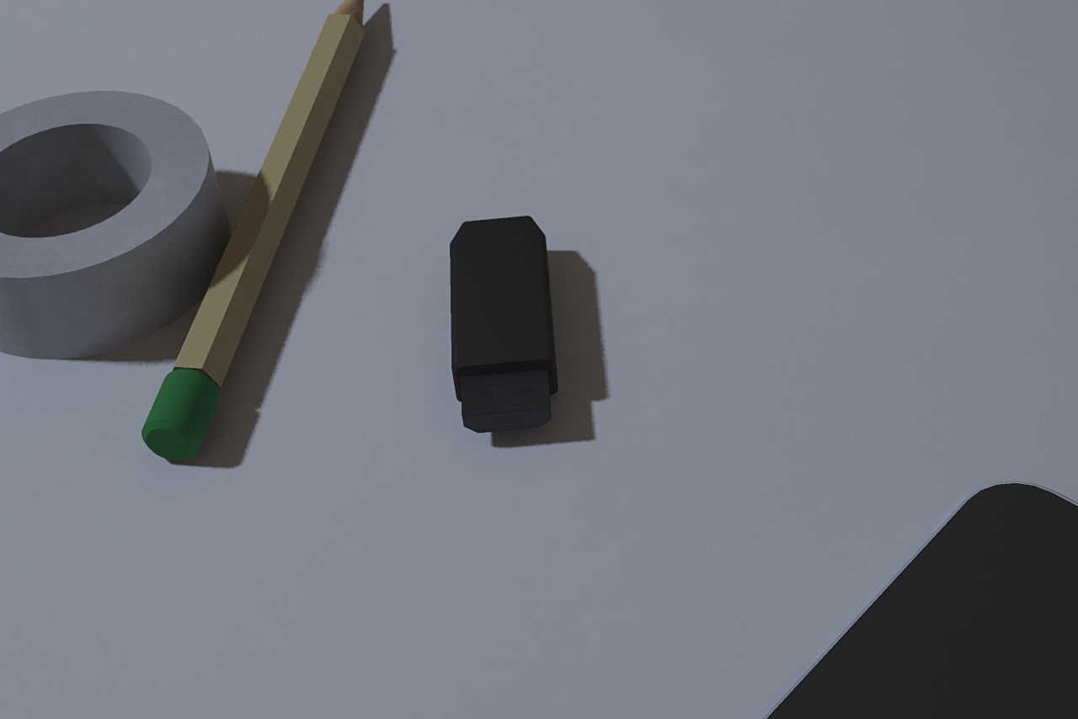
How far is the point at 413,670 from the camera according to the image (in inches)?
9.56

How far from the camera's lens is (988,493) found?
0.25 metres

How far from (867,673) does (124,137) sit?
16.8 cm

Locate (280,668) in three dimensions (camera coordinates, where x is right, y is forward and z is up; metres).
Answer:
(-0.037, 0.245, -0.045)

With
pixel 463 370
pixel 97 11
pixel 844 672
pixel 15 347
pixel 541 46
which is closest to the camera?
pixel 844 672

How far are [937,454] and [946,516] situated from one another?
20 millimetres

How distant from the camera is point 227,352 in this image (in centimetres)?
28.4

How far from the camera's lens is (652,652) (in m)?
0.24

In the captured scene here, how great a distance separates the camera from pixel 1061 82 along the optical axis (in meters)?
0.33

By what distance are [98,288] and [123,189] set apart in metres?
0.04

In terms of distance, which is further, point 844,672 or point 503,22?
point 503,22

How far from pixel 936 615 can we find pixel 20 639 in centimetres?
13.3

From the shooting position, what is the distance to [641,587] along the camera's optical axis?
0.821 ft

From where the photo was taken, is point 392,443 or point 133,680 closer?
point 133,680

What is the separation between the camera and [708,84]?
0.34 m

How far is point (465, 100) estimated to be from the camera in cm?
34.0

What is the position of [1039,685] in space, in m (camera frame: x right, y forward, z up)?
(0.066, 0.223, -0.043)

